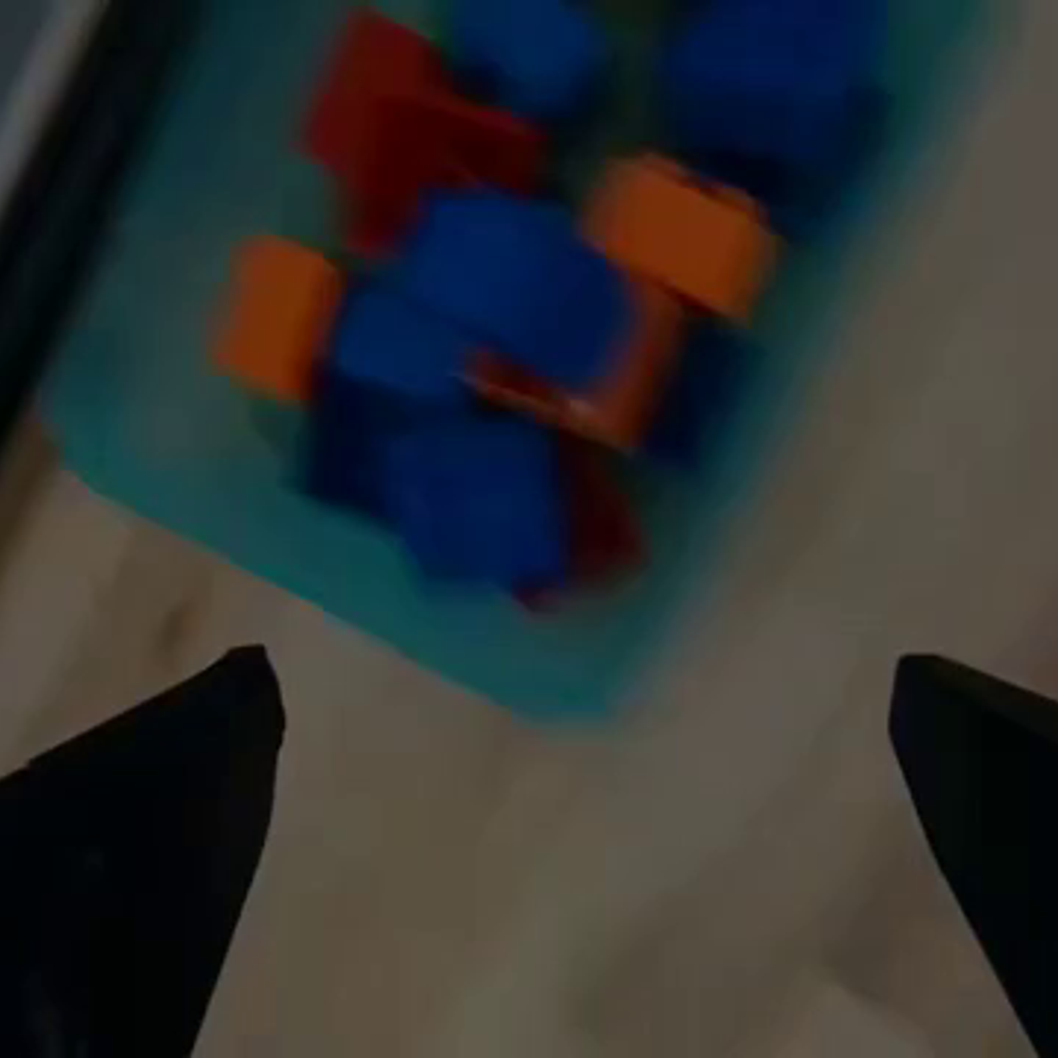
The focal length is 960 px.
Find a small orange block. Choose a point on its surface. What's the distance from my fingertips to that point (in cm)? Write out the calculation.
Where the fingertips would meet: pixel (606, 704), depth ≈ 11.0 cm
Small orange block: pixel (286, 283), depth ≈ 20.6 cm
Forward = object depth − fingertip depth = 20.6 − 11.0 = 9.6 cm
Right of the fingertips ≈ -6.0 cm
Down from the fingertips ≈ -7.4 cm
Straight-line distance = √(forward² + right² + down²) = √(9.6² + (-6.0)² + (-7.4)²) = 13.5 cm
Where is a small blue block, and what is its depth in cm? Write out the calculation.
Position in the image: (553, 72)
Opposite edges: (456, 61), (606, 61)
Span in the image = 606 − 456 = 150 px
Actual span ≈ 3.1 cm
Distance from the camera = focal length × actual span / span in the image = 960 × 3.1 / 150 = 19.8 cm
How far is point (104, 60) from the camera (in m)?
0.227
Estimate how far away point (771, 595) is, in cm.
23.0
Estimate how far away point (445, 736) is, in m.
0.245
